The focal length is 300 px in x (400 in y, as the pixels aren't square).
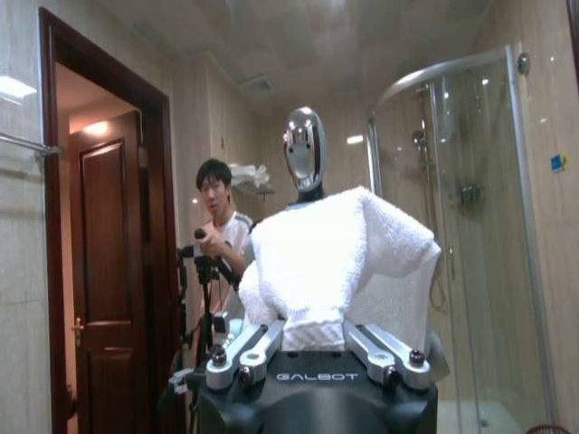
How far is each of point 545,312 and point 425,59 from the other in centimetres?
162.4

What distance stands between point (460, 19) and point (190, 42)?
184.8cm

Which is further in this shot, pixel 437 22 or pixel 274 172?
pixel 274 172

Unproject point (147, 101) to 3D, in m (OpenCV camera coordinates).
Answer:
(-0.940, -0.562, 1.824)

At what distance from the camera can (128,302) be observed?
184.8 cm

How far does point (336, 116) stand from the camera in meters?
2.747

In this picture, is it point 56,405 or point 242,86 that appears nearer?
point 56,405

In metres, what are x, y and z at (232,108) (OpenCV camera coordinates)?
(-0.497, -0.655, 2.277)

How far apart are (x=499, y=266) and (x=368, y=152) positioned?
1.216m

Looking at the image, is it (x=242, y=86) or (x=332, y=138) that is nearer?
(x=242, y=86)

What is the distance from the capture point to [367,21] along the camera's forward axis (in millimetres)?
1921

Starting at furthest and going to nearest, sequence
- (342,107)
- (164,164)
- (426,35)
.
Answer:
(342,107) → (426,35) → (164,164)

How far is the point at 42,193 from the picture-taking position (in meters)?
1.163

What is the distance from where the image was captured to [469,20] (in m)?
2.042

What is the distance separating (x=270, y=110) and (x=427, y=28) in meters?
1.387

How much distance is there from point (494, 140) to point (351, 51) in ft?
3.564

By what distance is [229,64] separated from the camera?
210.2 centimetres

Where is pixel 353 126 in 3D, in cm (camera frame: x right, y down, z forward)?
(53.9, -65.8, 271.2)

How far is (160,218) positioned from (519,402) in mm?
2427

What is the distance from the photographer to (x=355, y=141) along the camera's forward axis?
2705mm

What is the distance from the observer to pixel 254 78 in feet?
7.487

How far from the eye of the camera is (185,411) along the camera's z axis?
6.017ft

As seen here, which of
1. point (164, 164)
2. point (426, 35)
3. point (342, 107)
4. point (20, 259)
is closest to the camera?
point (20, 259)
